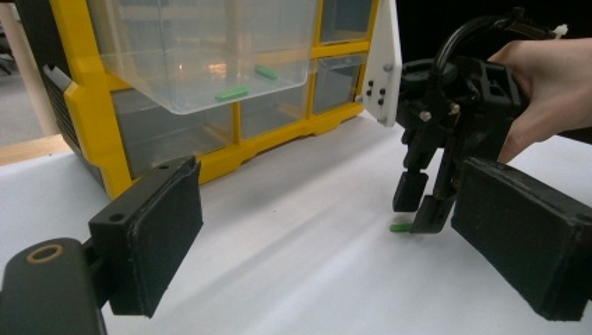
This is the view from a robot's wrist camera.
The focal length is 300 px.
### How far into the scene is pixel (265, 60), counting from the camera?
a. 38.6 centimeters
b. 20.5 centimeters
b

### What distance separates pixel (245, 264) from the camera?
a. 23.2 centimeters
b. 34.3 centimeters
a

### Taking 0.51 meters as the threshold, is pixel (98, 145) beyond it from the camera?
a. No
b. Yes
a

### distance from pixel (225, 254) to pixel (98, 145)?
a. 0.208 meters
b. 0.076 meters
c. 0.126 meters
c

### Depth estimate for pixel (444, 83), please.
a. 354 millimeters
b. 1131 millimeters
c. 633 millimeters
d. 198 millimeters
d

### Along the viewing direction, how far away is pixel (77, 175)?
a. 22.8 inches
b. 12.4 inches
b

